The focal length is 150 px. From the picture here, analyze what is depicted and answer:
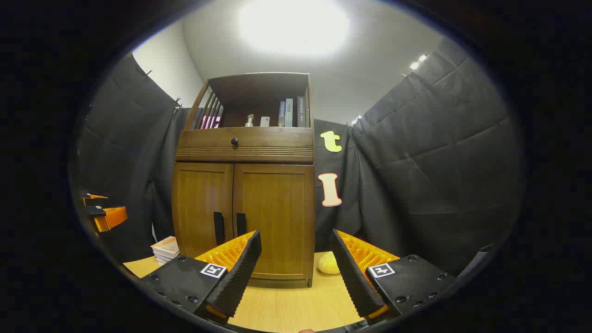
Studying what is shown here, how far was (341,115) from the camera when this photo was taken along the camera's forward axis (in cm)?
169.3

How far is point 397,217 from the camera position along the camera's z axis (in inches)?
30.79

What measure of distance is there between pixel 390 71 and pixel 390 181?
1780 millimetres

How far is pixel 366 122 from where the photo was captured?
126.1 cm

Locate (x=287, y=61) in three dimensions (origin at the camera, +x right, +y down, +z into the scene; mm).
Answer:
(-123, -1520, 1385)

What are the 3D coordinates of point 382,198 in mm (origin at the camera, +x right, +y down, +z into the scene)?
(653, 246, 1001)

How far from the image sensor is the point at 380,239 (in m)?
0.866

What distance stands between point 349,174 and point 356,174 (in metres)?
0.071

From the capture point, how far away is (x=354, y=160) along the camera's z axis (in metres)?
1.431

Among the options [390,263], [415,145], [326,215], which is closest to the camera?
[390,263]

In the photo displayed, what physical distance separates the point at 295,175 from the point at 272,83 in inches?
25.13

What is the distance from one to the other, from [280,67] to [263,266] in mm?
2156

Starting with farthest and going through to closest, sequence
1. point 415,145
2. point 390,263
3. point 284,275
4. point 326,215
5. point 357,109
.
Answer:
point 357,109 → point 326,215 → point 415,145 → point 284,275 → point 390,263

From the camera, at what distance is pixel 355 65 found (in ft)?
4.406

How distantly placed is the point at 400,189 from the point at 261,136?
2.777 ft

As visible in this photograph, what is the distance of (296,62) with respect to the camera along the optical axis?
54.66 inches

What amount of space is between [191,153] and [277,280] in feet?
2.192

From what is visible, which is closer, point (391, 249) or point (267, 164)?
point (267, 164)

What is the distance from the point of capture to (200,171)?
0.456 meters

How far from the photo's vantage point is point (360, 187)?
1293 millimetres

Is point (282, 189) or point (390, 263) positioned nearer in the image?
point (390, 263)

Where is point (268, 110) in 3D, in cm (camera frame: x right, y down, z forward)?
(-19.0, -43.7, 88.3)

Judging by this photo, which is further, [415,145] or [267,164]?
[415,145]
